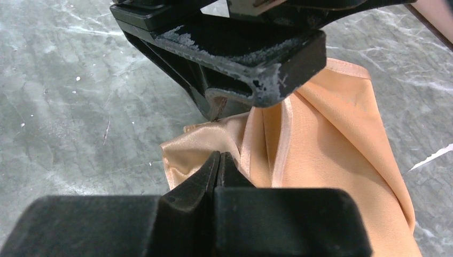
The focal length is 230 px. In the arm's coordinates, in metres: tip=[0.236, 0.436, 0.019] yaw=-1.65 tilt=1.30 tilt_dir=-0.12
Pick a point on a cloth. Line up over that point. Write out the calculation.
Cloth: at (310, 142)
Going straight down, the gripper lands at: (221, 156)
Error right in the picture ≈ 0.062 m
Error up in the picture ≈ 0.013 m
Picture right, in the arm's axes = (cos(yaw), sin(yaw)) = (cos(-1.65), sin(-1.65)) = (-0.079, -0.997)
Picture up, in the arm's axes = (-sin(yaw), cos(yaw)) = (0.997, -0.079)
Move = error right * picture right + error up * picture up = 0.062 * (-0.079, -0.997) + 0.013 * (0.997, -0.079) = (0.008, -0.063) m
Target = tip + move = (0.236, 0.436) + (0.008, -0.063) = (0.244, 0.373) m
Length of the move = sqrt(0.008^2 + (-0.063)^2) = 0.064 m
Already lined up (within 0.02 m)? 0.064 >= 0.02, so no
